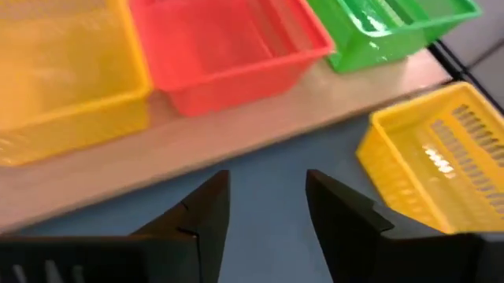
How far in front of the tool tip does the green basket at pixel (370, 22) sit along the gripper's pointing direction, ignoring sideways offset?
A) 70.4 centimeters
B) 38.0 centimeters
C) 20.5 centimeters
C
How far left or right of the fingertips is the red basket at pixel (231, 49)?
A) 2.9 centimeters to the right
B) 2.9 centimeters to the left
B
left or right for the green basket at pixel (370, 22)
A) right
B) left
A
What is the current distance between the fingertips and the yellow basket at pixel (431, 149)?
A) 34.0 centimeters
B) 52.5 centimeters
C) 22.0 centimeters
C
Along the gripper's pointing direction, how far is the fingertip plane from the red basket at pixel (231, 49)?
A) 25.8 centimeters
B) 16.2 centimeters
C) 40.9 centimeters
B
